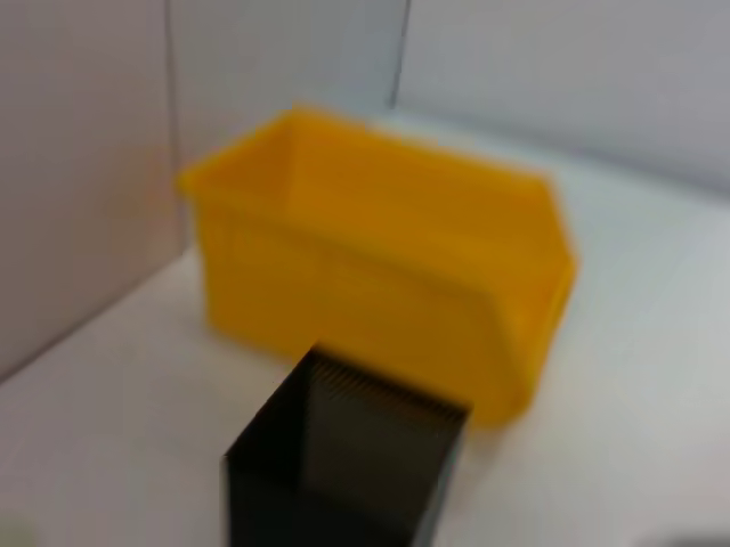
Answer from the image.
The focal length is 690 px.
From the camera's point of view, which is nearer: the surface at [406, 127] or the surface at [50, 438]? The surface at [50, 438].
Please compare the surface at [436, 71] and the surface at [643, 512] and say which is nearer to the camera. The surface at [643, 512].
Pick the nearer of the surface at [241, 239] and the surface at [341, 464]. The surface at [341, 464].
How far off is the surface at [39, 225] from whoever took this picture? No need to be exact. 16 inches.
